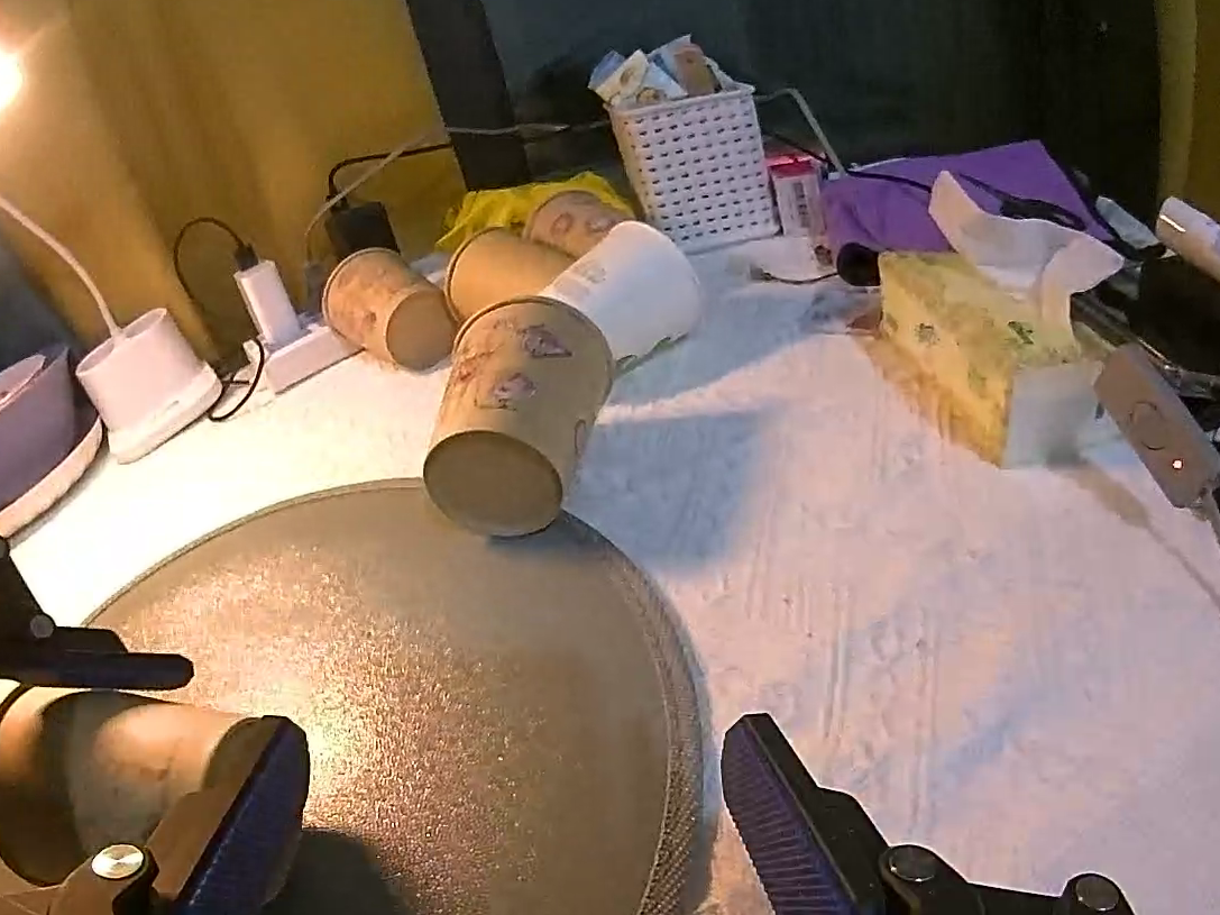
> If someone named the wrong side of the brown paper cup @ (x=526, y=389) for the tissue pack from the camera's view, which side would a correction say: left or right?
right
> Putting the brown paper cup @ (x=526, y=389) into the spot the tissue pack currently occupies means moving it which way in the image, right or left?
right
> Suppose someone insists the white cup @ (x=633, y=287) is not closer to the camera than the tissue pack. Are they wrong or right?
right
